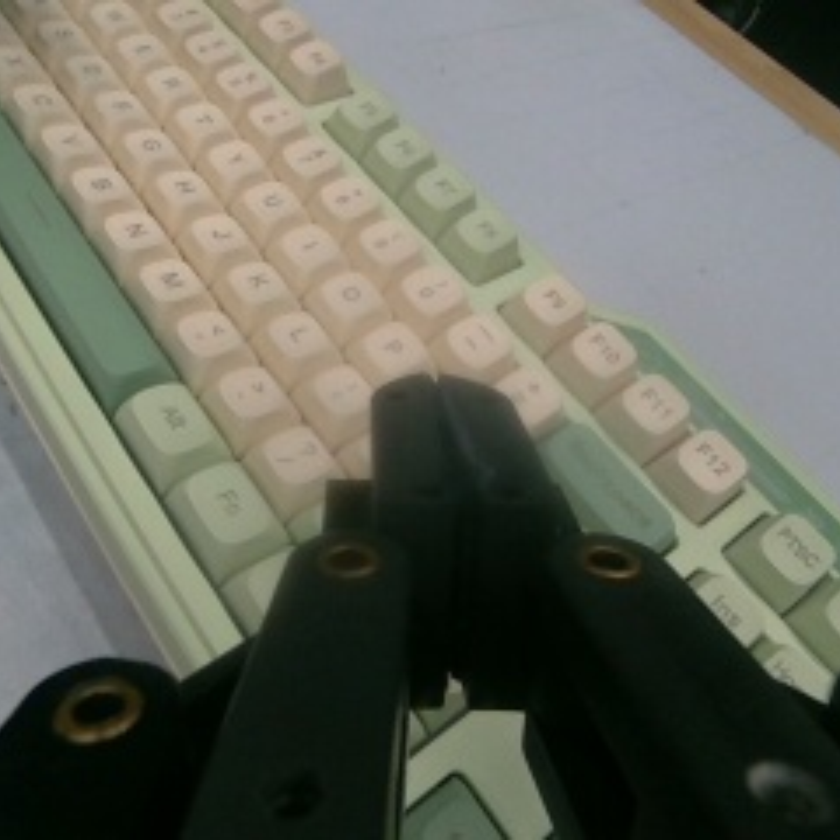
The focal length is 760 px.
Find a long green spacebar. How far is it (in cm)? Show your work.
Pixel: (110, 341)
Edge pixels: (12, 260), (73, 219)
Size in pixels = √((73 - 12)² + (260 - 219)²) = 73 px
True size ≈ 1.8 cm
Distance from the camera = focal length × true size / size in pixels = 760 × 1.8 / 73 = 18.7 cm
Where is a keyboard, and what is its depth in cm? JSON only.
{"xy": [229, 253], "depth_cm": 19.5}
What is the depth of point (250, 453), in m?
0.166
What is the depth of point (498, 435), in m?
0.094
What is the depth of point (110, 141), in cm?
21.3
